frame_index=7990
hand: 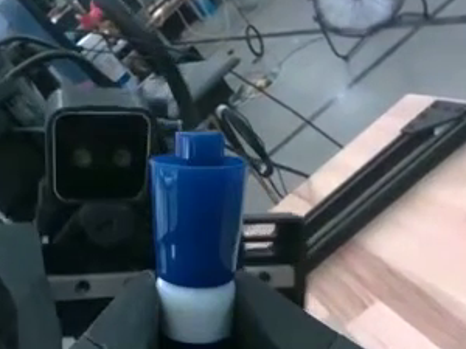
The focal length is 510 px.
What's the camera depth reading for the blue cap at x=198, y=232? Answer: about 3.5 inches
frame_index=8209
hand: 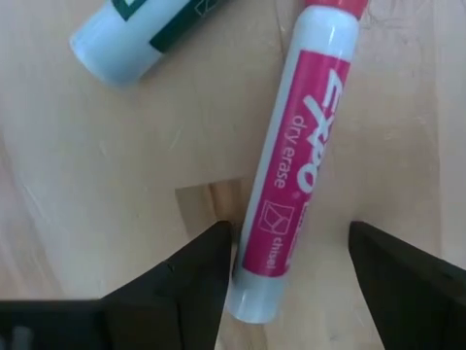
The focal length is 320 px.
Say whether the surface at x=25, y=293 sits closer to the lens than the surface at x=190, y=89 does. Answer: no
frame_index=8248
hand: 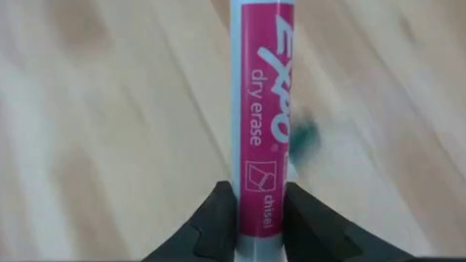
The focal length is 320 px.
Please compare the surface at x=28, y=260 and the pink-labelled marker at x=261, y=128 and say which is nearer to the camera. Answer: the pink-labelled marker at x=261, y=128
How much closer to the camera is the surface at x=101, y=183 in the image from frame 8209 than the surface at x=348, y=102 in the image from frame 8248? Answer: 3.7 inches
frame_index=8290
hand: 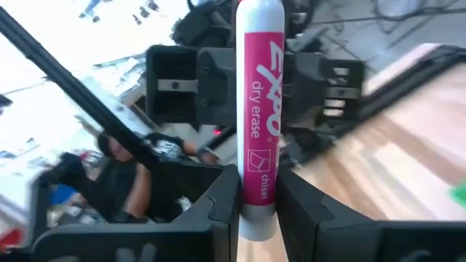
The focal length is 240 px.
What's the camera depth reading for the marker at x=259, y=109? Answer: about 3.3 inches
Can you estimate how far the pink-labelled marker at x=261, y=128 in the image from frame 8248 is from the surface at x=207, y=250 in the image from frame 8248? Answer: about 1.4 inches
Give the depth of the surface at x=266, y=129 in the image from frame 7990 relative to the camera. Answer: about 132.5 inches
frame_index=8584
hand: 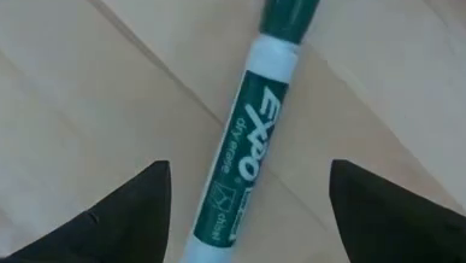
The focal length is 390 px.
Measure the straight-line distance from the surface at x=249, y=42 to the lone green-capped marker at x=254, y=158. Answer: about 1.7 inches
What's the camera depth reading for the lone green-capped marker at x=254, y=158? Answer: about 5.5 inches
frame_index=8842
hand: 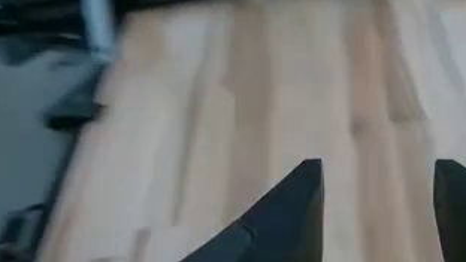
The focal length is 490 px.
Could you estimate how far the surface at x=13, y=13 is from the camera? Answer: about 32.8 inches
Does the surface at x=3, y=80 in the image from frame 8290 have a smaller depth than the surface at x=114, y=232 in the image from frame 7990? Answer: no
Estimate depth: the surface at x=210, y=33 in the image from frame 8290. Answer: about 10.6 inches
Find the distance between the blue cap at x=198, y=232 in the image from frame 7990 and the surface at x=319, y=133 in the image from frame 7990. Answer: about 112.4 inches
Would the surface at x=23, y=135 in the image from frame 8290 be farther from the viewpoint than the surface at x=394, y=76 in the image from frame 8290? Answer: yes
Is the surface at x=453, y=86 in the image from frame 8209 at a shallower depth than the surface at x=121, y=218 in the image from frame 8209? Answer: yes
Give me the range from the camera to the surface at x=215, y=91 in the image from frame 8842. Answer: about 24.0 inches
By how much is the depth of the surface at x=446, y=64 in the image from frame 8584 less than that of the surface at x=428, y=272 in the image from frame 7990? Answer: 14.7 inches
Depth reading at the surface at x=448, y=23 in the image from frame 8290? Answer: about 90.0 inches
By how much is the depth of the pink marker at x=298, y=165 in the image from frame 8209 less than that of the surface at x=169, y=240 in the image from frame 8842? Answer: 16.2 inches
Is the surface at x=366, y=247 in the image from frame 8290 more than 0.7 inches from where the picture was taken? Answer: yes
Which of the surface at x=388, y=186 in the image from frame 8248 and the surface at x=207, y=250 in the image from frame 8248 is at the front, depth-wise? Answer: the surface at x=207, y=250 in the image from frame 8248
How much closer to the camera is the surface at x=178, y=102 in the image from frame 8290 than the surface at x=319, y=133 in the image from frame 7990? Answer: 106.3 inches
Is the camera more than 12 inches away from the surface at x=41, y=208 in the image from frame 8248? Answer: no
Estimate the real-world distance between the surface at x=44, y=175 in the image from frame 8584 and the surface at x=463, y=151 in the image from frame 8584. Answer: about 6.4 inches
